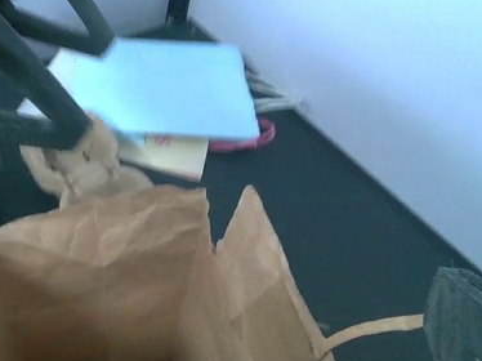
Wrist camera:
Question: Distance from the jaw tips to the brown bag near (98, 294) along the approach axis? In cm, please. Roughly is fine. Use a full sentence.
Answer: The forward offset of the brown bag near (98, 294) from the gripper's fingertips along the approach axis is 16 centimetres.

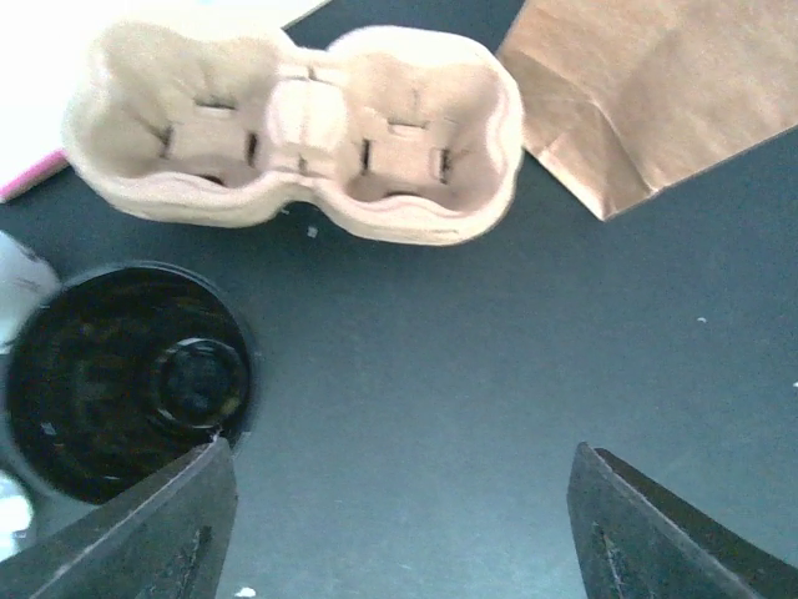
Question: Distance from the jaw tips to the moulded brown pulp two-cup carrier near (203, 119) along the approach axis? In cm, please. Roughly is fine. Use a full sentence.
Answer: The forward offset of the moulded brown pulp two-cup carrier near (203, 119) from the gripper's fingertips along the approach axis is 21 centimetres.

